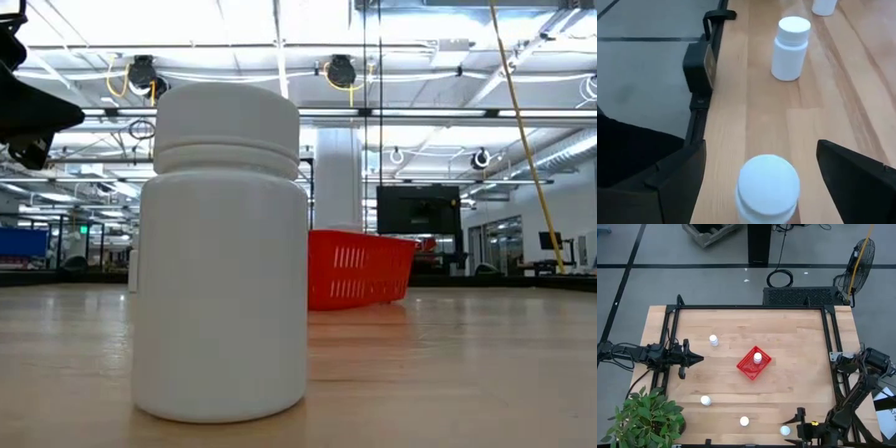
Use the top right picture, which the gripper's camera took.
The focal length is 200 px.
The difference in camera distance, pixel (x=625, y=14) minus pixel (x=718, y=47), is 183 centimetres.
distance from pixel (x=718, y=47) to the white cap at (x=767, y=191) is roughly 25 centimetres
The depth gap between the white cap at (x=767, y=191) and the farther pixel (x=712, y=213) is 5 centimetres.
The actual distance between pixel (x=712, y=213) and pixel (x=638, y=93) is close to 146 centimetres.
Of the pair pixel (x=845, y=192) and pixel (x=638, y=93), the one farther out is pixel (x=638, y=93).
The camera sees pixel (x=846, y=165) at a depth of 8 centimetres.
